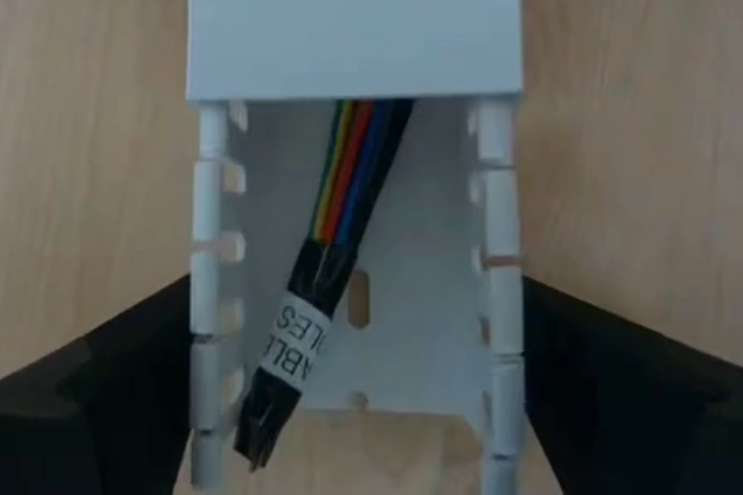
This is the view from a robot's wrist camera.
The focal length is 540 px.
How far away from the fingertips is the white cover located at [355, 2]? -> 57 mm
